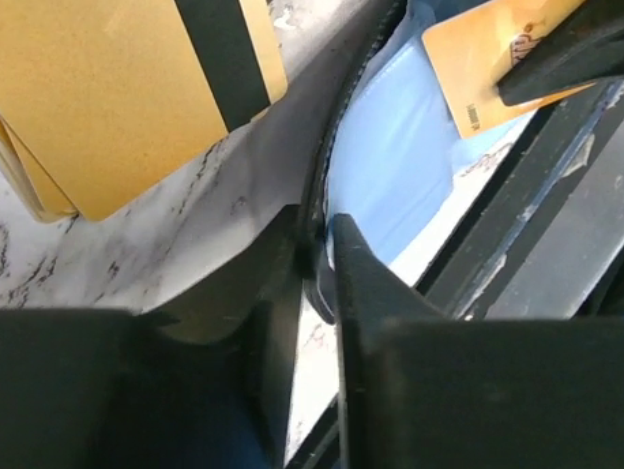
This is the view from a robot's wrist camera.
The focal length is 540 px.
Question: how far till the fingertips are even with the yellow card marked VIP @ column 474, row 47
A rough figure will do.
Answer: 41 mm

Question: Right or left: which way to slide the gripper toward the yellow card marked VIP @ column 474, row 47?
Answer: Right

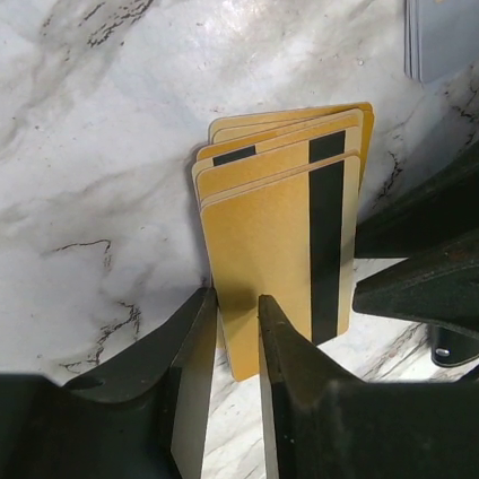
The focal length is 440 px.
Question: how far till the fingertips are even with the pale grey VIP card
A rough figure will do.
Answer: 52 mm

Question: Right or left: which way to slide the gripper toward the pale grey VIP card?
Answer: Right

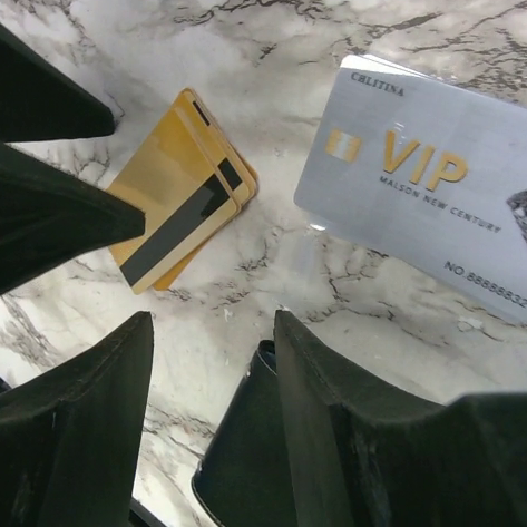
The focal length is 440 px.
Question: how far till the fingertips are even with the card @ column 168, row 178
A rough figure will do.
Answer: 77 mm

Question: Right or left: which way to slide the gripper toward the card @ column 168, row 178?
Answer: Left

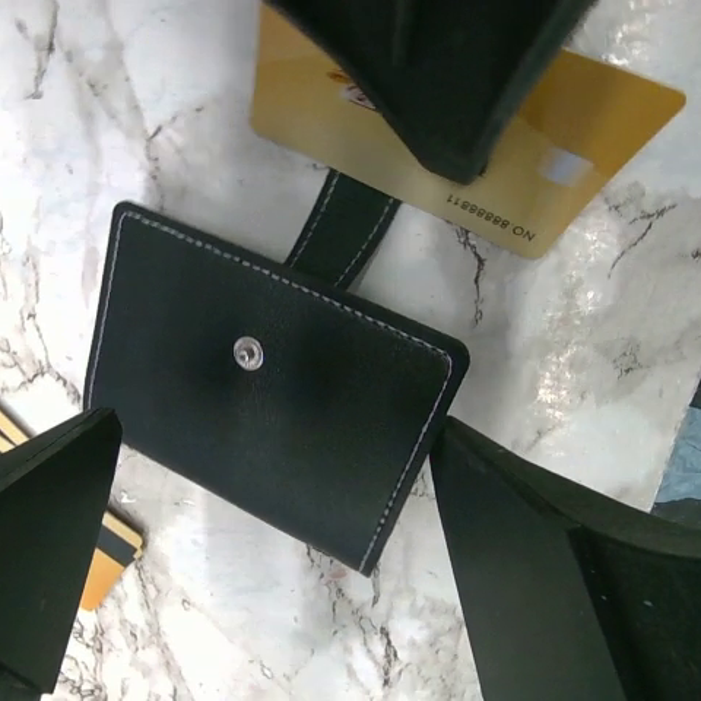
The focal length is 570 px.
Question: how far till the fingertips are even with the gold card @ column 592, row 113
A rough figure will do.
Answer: 31 mm

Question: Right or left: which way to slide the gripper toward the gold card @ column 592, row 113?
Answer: Right

